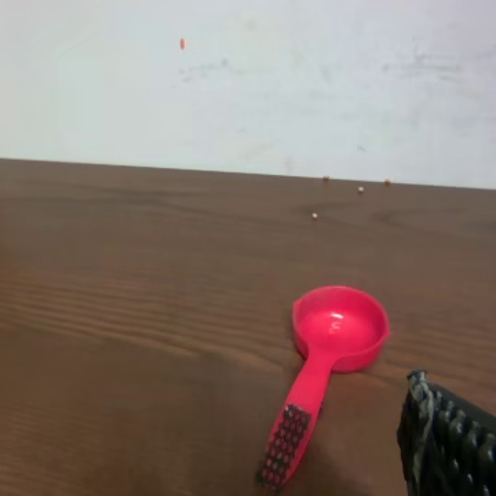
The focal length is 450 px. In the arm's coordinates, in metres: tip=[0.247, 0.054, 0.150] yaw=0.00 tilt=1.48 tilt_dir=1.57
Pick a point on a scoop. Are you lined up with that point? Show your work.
Scoop: pixel (316, 372)
Going straight down, the gripper lands: below the image
Error right in the image: about 0.073 m
Error up in the image: about 0.142 m
Image right, in the arm's axes = (cos(yaw), sin(yaw)) = (cos(0.00), sin(0.00)) = (1.000, 0.000)
Image up, in the arm's axes = (-sin(yaw), cos(yaw)) = (0.000, 1.000)
Move = error right * image right + error up * image up = 0.073 * (1.000, 0.000) + 0.142 * (0.000, 1.000) = (0.073, 0.142) m
Target = tip + move = (0.247, 0.054) + (0.073, 0.142) = (0.320, 0.196) m
Length of the move = sqrt(0.073^2 + 0.142^2) = 0.160 m
Lined up (within 0.02 m)? 0.160 >= 0.02, so no
